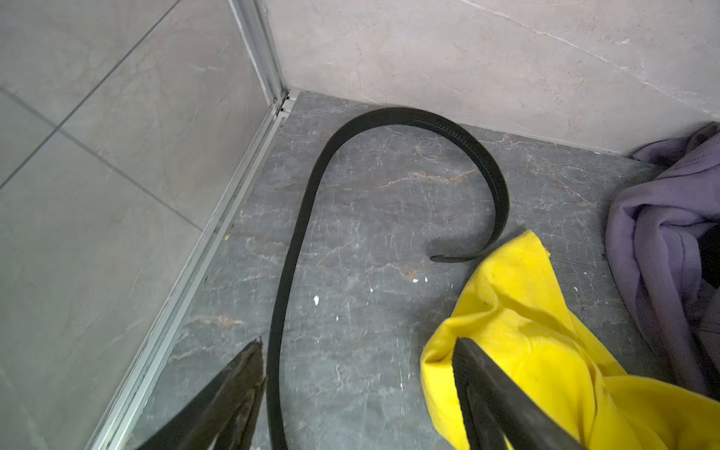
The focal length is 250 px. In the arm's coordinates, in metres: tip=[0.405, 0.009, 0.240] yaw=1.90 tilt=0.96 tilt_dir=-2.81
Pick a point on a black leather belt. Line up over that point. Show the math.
Black leather belt: pixel (388, 116)
Going straight down, the gripper lands at: (360, 357)
Error right in the picture ≈ 0.049 m
Error up in the picture ≈ 0.337 m
Picture right, in the arm's axes = (cos(yaw), sin(yaw)) = (cos(1.90), sin(1.90)) = (-0.323, 0.946)
Picture up, in the arm's axes = (-sin(yaw), cos(yaw)) = (-0.946, -0.323)
Move = error right × picture right + error up × picture up = 0.049 × (-0.323, 0.946) + 0.337 × (-0.946, -0.323) = (-0.335, -0.062) m
Target = tip + move = (0.405, 0.009) + (-0.335, -0.062) = (0.070, -0.053) m
Length of the move = √((-0.335)² + (-0.062)²) = 0.341 m
Lined up before moving (within 0.02 m)? 0.341 ≥ 0.02, so no
